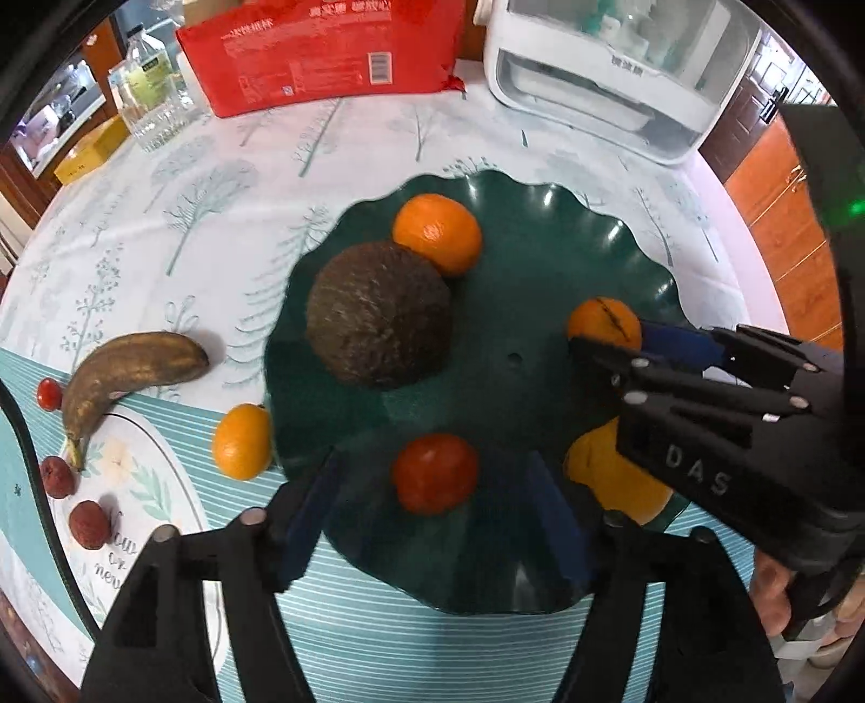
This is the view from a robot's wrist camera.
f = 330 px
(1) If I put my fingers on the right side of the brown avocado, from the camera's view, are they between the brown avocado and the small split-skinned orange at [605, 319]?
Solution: Yes
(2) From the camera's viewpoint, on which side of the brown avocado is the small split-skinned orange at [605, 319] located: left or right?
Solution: Right
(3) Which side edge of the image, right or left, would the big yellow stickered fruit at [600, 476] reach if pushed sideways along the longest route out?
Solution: Left
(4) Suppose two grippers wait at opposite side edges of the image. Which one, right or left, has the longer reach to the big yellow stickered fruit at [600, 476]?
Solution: Left
